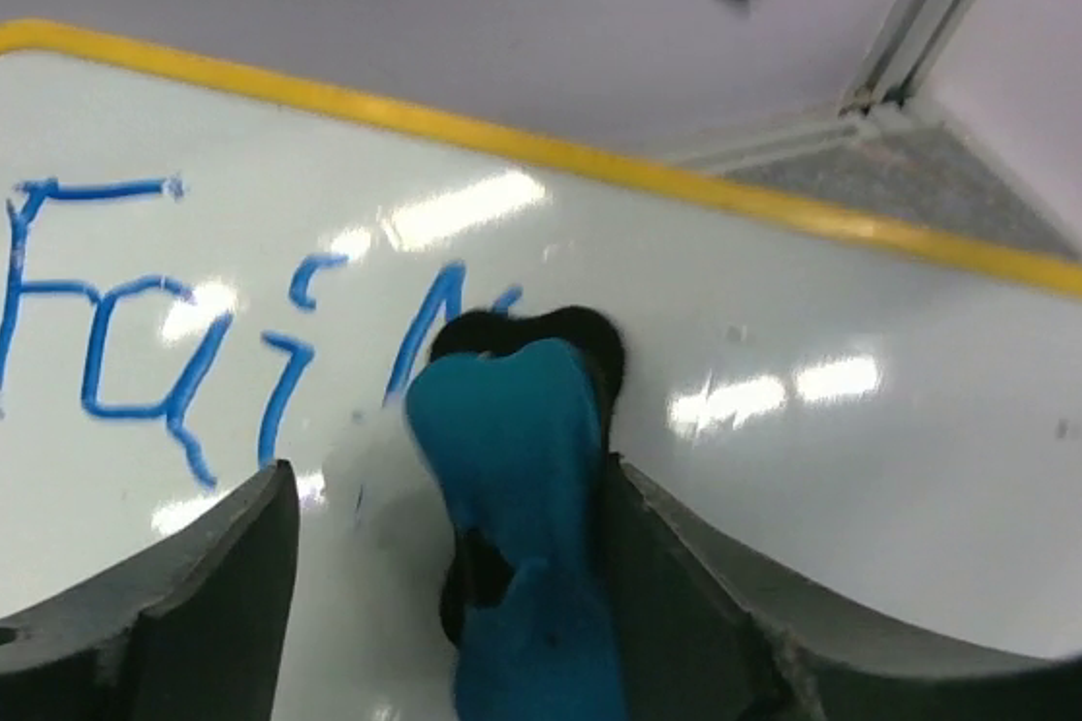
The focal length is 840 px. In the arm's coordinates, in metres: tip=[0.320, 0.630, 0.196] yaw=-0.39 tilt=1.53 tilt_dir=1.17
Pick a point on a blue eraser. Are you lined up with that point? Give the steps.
Blue eraser: pixel (520, 502)
Going straight down, the gripper lands at: (448, 480)
Gap right in the image ≈ 0.012 m
Gap up in the image ≈ -0.006 m
Image right, in the arm's axes = (cos(yaw), sin(yaw)) = (cos(-0.39), sin(-0.39)) = (0.925, -0.380)
Image up, in the arm's axes = (-sin(yaw), cos(yaw)) = (0.380, 0.925)
Move = gap right · image right + gap up · image up = 0.012 · (0.925, -0.380) + (-0.006) · (0.380, 0.925) = (0.009, -0.010) m
New position = tip + move = (0.320, 0.630) + (0.009, -0.010) = (0.329, 0.620) m
Length of the move = √(0.009² + (-0.010)²) = 0.013 m
Lined up (within 0.02 m)? 0.013 < 0.02, so yes
